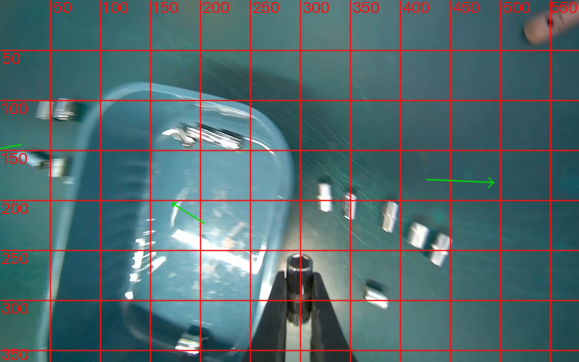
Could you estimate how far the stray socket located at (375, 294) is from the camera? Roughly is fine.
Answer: 0.19 metres
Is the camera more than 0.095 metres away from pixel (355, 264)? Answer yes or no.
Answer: Yes
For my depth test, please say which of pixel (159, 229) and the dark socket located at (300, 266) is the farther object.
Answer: Pixel (159, 229)
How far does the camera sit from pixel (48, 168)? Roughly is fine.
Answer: 0.22 metres
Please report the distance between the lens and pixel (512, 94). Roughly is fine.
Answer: 0.19 metres
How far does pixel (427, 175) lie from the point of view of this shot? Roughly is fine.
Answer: 0.20 metres
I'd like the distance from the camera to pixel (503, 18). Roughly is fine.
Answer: 0.19 metres
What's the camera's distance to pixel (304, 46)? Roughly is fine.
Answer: 0.20 metres
